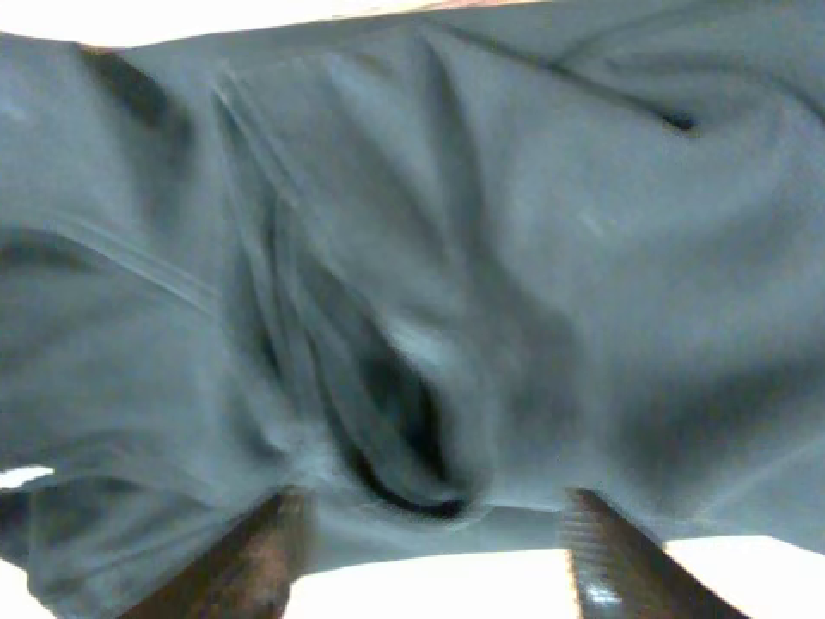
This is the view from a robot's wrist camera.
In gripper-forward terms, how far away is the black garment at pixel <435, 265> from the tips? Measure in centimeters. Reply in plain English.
Depth-wise, along the approach, the black garment at pixel <435, 265> lies in front of the fingers by 11.6 cm.
